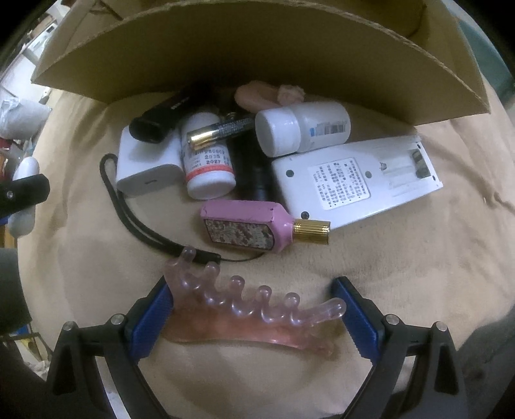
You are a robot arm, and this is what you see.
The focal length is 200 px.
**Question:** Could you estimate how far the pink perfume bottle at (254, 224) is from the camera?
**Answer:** 8.9 centimetres.

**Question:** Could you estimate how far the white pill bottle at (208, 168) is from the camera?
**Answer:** 9.7 centimetres.

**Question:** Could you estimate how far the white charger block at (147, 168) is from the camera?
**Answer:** 9.6 centimetres.

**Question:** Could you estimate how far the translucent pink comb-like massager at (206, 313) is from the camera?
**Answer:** 9.6 centimetres.

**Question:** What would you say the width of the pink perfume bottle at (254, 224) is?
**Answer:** 2.3 centimetres.

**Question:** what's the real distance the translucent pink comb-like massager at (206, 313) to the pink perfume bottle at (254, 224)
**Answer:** 5.4 centimetres.

